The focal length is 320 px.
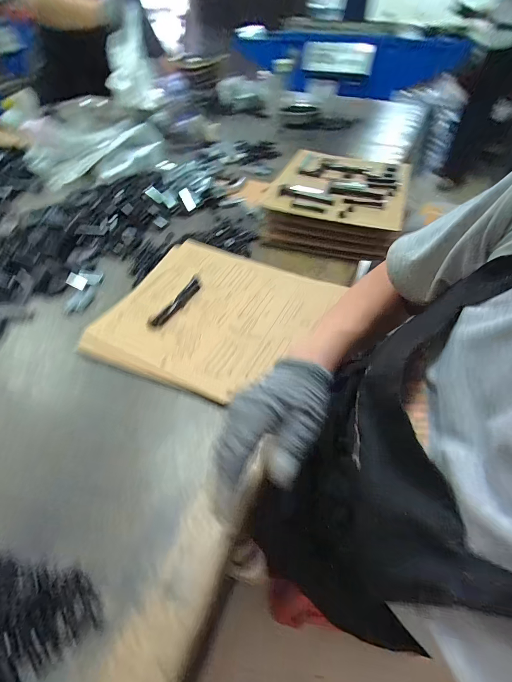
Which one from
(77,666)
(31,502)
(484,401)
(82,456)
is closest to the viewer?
(484,401)

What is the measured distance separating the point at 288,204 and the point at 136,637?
713mm

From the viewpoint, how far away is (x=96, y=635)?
0.941 ft

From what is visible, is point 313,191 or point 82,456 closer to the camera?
point 82,456

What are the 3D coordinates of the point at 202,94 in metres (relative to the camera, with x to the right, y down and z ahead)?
(-0.277, -1.269, 1.630)

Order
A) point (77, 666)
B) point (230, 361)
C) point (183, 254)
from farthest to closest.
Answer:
point (183, 254) > point (230, 361) > point (77, 666)

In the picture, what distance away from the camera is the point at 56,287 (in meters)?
0.630

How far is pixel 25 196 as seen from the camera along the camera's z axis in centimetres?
93.4

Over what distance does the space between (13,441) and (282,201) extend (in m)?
0.643

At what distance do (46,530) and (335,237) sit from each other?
26.73 inches

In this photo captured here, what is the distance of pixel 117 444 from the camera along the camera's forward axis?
0.411 m

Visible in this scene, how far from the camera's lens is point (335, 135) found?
5.167 ft

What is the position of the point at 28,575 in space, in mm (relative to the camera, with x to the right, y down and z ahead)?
(-219, 226, 306)

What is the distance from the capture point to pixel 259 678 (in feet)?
2.479

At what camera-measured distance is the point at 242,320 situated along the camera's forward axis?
54.3 centimetres

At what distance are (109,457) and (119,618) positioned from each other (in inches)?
6.37

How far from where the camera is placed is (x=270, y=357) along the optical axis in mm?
494

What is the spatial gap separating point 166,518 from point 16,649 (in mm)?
148

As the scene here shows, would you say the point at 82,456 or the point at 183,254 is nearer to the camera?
the point at 82,456

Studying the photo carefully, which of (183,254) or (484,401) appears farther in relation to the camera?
(183,254)

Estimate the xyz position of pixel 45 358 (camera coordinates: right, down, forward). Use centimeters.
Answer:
(-33.9, 2.9, 51.1)

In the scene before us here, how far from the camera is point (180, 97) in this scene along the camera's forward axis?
1.226 m

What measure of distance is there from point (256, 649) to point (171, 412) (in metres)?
0.760
